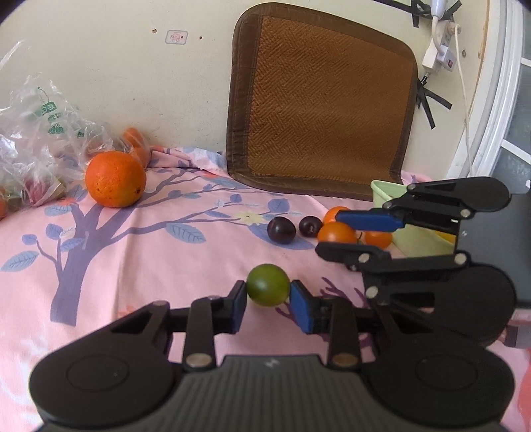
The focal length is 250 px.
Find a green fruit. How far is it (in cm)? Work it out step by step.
Pixel: (268, 282)
Opposite edges: (268, 264), (268, 306)
Size in the image = 306 - 264 = 42 px
Physical size ≈ 2.8 cm
Distance from the camera = focal length * physical size / size in the image = 250 * 2.8 / 42 = 16.7 cm
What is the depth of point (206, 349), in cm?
6.5
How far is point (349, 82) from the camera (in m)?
0.38
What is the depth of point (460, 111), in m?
0.49
